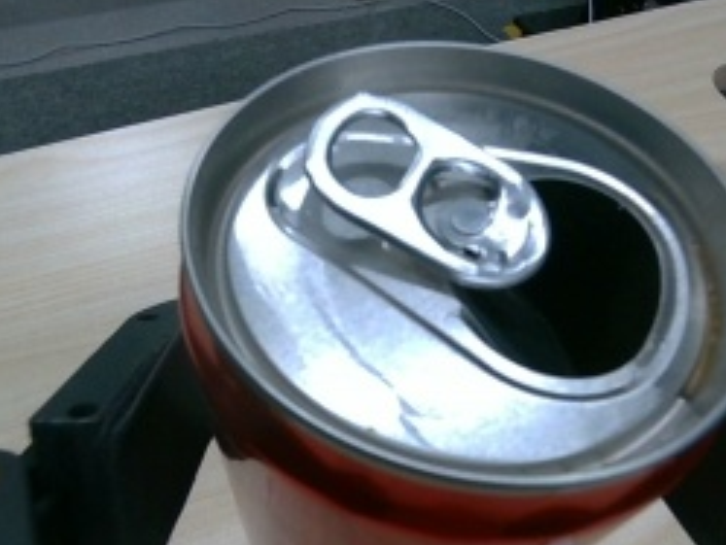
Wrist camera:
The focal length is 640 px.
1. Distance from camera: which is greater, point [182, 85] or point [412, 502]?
Point [182, 85].
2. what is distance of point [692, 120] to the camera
12.4 inches.
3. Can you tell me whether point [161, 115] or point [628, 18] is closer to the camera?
Point [628, 18].
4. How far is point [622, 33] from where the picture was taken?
14.2 inches.
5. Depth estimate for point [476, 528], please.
2.4 inches.
